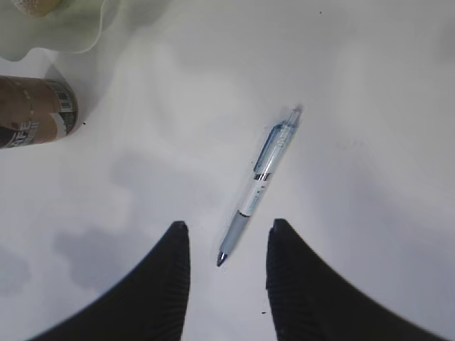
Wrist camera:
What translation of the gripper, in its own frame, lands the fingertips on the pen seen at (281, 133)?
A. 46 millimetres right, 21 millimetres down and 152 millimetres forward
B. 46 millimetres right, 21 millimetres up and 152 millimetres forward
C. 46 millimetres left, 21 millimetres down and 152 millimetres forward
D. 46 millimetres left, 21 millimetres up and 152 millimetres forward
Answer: A
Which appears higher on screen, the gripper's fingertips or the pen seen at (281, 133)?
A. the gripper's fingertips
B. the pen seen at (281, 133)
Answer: B
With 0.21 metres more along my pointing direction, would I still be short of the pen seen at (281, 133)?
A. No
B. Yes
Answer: A
